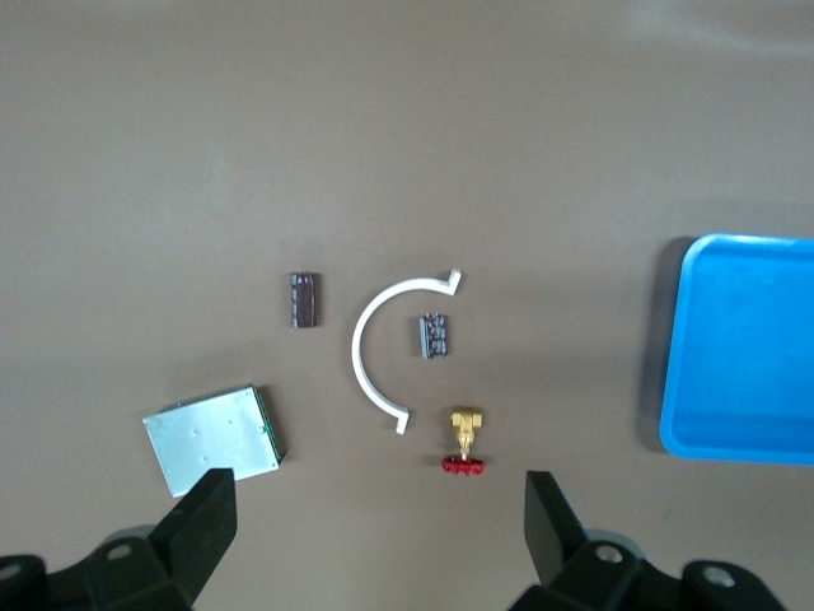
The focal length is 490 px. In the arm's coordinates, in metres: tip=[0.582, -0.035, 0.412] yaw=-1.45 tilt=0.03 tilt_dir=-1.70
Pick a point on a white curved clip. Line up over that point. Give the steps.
White curved clip: pixel (448, 287)
Going straight down, the gripper lands at: (392, 330)
Error right in the image ≈ 0.064 m
Error up in the image ≈ 0.051 m
Image right, in the arm's axes = (cos(yaw), sin(yaw)) = (cos(-1.45), sin(-1.45)) = (0.121, -0.993)
Image up, in the arm's axes = (-sin(yaw), cos(yaw)) = (0.993, 0.121)
Move = error right × image right + error up × image up = 0.064 × (0.121, -0.993) + 0.051 × (0.993, 0.121) = (0.058, -0.057) m
New position = tip + move = (0.582, -0.035) + (0.058, -0.057) = (0.640, -0.092) m
Length of the move = √(0.058² + (-0.057)²) = 0.081 m
Lined up to begin with (within 0.02 m)? 0.081 ≥ 0.02, so no
